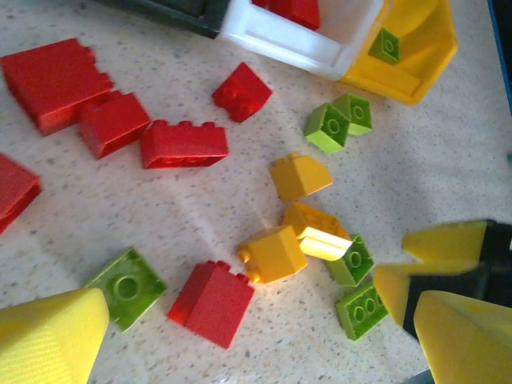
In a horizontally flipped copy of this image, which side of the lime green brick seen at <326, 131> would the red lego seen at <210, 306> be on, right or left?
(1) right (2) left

1

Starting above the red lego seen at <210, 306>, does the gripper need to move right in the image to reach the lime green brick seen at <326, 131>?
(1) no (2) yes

2

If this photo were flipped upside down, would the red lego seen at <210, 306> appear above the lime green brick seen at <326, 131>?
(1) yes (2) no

1

